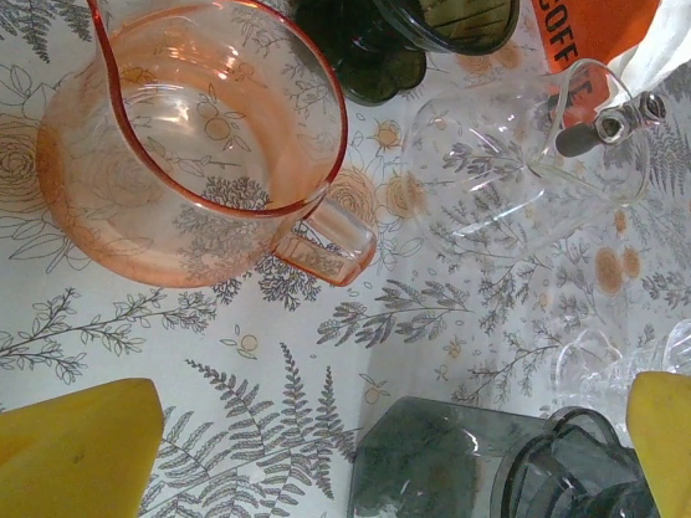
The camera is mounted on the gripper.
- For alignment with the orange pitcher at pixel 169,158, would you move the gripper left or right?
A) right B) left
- B
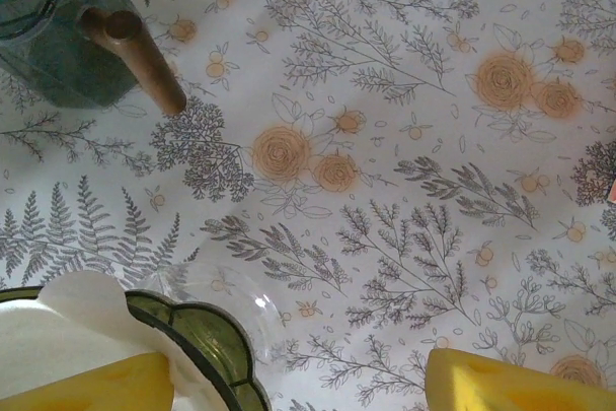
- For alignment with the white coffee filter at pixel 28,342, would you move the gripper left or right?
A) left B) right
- A
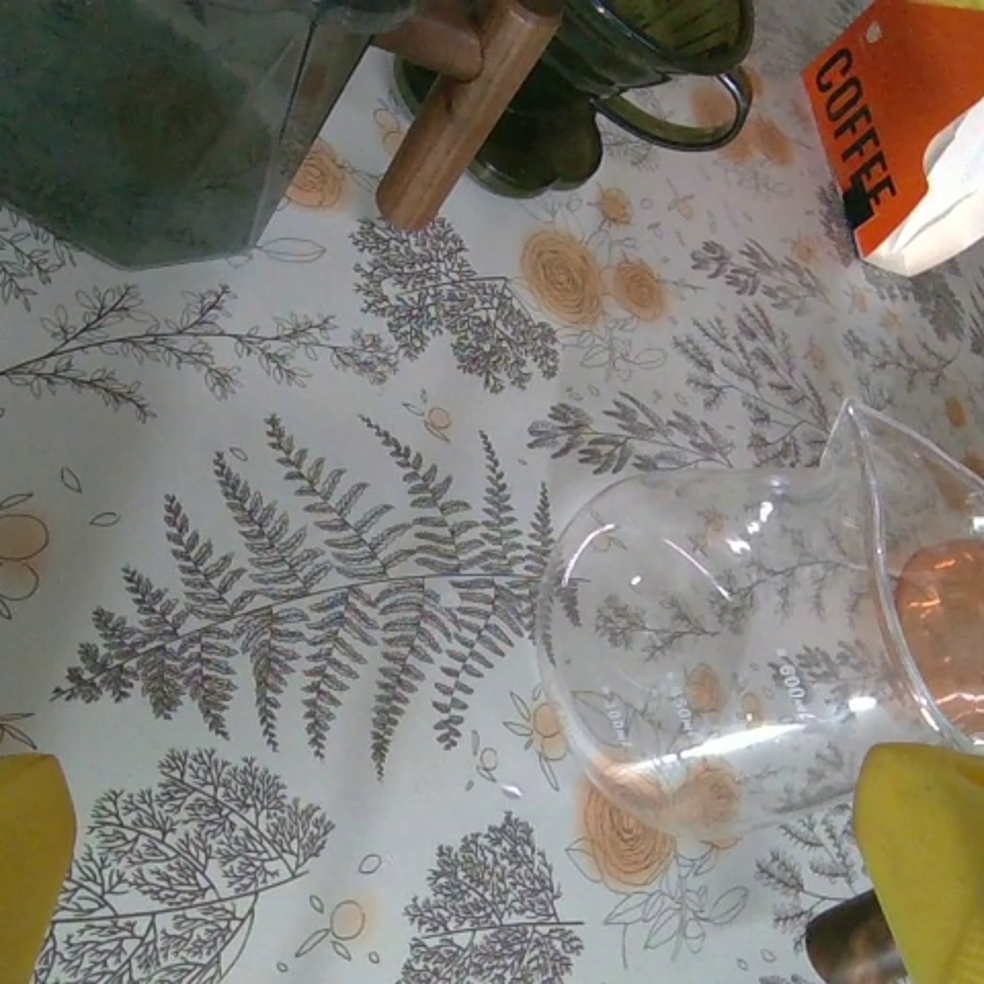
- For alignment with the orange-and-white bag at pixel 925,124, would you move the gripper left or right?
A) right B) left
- A
